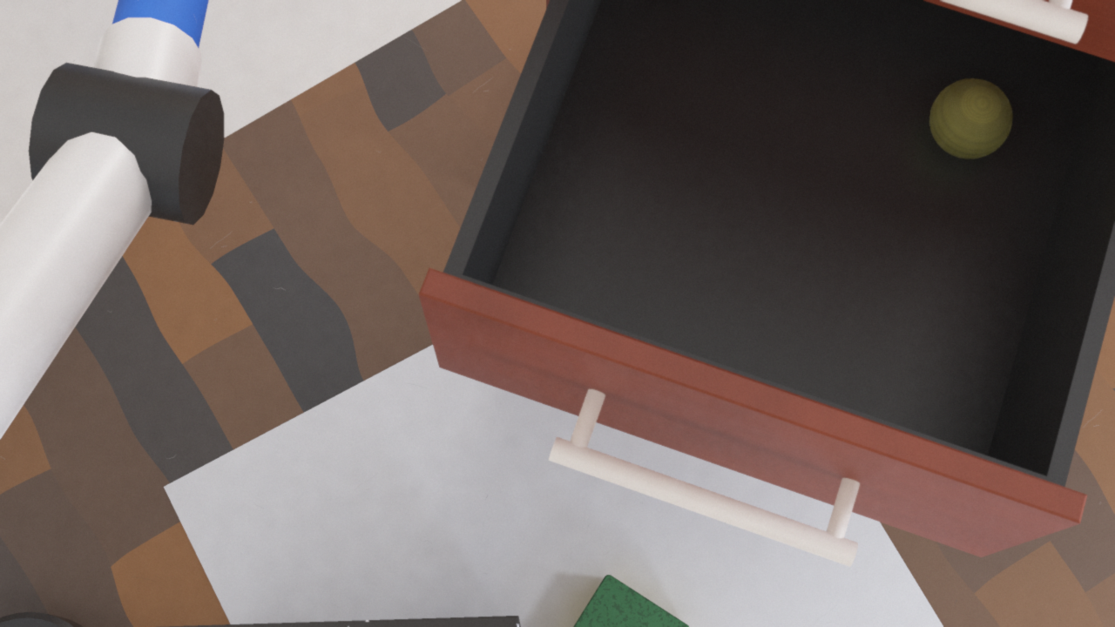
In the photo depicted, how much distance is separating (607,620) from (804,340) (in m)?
0.311

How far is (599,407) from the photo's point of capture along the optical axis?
0.635 metres

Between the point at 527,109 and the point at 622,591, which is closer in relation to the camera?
the point at 527,109

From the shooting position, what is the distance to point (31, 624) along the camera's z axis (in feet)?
3.060

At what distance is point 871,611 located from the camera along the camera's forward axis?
3.203ft

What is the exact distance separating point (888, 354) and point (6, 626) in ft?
1.935

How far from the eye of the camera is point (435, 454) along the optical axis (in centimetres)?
100.0

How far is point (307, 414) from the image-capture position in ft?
3.302

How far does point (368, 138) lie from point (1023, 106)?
49.2cm

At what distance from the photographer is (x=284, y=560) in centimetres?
98.0

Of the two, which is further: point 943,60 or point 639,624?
point 639,624

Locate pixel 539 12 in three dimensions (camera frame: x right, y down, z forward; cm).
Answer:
(-1.3, -22.6, 109.0)

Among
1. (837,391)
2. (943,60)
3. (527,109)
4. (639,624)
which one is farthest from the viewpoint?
(639,624)

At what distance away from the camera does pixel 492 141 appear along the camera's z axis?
1062 millimetres

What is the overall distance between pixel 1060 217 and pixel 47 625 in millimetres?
664

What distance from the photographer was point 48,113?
77.3 centimetres

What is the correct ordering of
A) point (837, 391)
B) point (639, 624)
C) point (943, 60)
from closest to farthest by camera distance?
point (837, 391) < point (943, 60) < point (639, 624)

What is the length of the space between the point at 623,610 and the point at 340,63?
1.011 meters

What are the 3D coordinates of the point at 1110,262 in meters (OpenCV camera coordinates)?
(0.235, -0.022, 0.616)

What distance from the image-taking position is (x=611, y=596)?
949mm

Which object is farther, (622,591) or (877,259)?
(622,591)

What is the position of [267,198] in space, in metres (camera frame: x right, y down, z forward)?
(-0.209, -0.083, 1.048)

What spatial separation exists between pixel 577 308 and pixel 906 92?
206 millimetres
